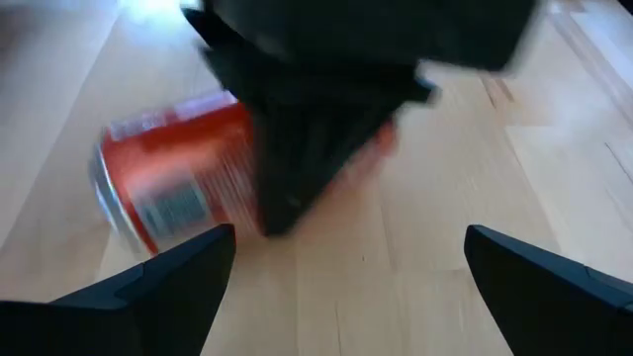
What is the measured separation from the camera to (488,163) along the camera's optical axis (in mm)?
196

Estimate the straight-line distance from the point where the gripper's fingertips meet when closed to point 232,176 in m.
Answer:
0.056

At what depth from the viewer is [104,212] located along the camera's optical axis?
0.535ft

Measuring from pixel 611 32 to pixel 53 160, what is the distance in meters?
0.442

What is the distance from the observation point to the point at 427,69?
0.790ft

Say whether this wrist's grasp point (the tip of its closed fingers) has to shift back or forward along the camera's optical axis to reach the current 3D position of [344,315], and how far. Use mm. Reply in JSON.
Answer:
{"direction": "forward", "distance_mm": 34}

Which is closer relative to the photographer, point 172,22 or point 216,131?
point 216,131

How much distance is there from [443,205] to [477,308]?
0.055 m

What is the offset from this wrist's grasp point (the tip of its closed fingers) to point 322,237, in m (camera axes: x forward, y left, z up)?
(0.054, 0.008, -0.010)

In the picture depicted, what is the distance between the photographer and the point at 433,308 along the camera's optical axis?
0.148m

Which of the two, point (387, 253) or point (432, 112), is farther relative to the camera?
point (432, 112)

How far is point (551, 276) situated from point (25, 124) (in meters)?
0.263

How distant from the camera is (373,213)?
17.3 centimetres

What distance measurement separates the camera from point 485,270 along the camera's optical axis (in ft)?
0.310

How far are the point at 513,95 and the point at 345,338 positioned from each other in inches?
8.13

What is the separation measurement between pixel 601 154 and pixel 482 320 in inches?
5.84

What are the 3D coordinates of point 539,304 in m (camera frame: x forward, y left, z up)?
(0.075, -0.052, -0.029)

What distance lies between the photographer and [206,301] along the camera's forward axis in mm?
85

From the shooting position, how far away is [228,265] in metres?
0.101

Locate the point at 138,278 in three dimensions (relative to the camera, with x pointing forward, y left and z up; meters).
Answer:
(0.066, 0.038, -0.020)

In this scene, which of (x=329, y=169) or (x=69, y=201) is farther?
(x=69, y=201)

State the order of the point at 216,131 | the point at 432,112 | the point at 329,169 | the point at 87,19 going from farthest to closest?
the point at 87,19 > the point at 432,112 > the point at 216,131 > the point at 329,169

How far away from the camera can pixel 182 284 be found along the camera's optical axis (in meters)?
0.074

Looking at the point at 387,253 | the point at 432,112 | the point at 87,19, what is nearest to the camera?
the point at 387,253

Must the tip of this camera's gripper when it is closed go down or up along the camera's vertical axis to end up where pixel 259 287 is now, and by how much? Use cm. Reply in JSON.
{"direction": "down", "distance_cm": 3.0}

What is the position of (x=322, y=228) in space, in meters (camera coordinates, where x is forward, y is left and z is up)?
(0.166, -0.002, -0.025)
